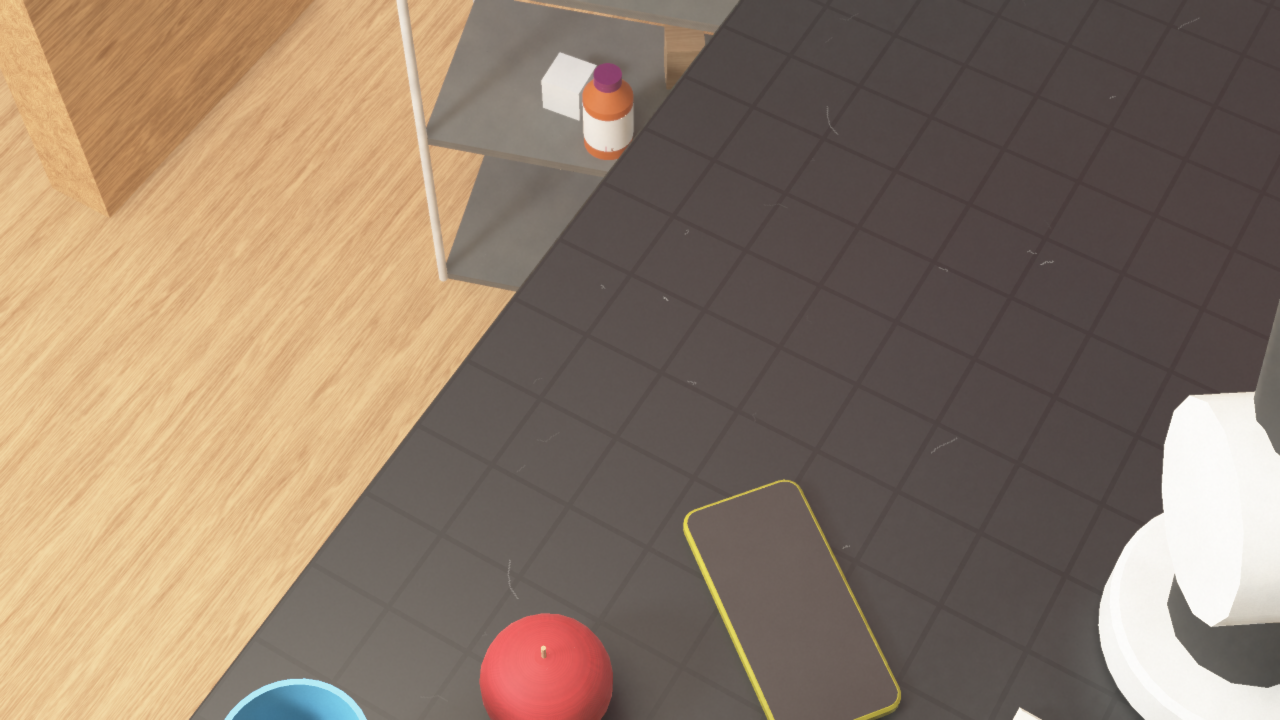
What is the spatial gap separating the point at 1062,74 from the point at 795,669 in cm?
46.9

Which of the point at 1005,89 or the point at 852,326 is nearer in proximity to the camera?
the point at 852,326

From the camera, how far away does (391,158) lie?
2326mm

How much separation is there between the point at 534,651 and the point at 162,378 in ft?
4.390

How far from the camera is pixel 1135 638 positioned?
37.49 inches

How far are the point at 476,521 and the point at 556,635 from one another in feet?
0.411

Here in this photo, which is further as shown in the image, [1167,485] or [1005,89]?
[1005,89]

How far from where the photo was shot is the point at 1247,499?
80.0cm

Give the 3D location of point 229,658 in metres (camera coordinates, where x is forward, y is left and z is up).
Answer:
(1.957, 0.441, -0.321)

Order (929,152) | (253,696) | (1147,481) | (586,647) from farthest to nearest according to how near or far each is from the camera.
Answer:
(929,152), (1147,481), (586,647), (253,696)

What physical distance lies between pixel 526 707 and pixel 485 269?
1.346 m

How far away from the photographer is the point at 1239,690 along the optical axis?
0.937 meters

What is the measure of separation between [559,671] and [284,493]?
47.61 inches

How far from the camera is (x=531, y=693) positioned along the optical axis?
90.9 cm

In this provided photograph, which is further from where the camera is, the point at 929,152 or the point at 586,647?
the point at 929,152

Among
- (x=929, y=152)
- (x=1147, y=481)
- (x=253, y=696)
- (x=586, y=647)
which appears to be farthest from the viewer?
(x=929, y=152)

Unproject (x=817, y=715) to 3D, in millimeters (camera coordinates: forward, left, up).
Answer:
(957, -93, -187)

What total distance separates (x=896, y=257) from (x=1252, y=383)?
22.3 cm

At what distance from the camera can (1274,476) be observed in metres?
0.802

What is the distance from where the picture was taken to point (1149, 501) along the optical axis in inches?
40.76

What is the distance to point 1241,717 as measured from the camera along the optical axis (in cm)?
92.9

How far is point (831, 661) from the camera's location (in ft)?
3.193

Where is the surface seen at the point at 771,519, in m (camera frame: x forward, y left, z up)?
(1.019, -0.074, -0.089)
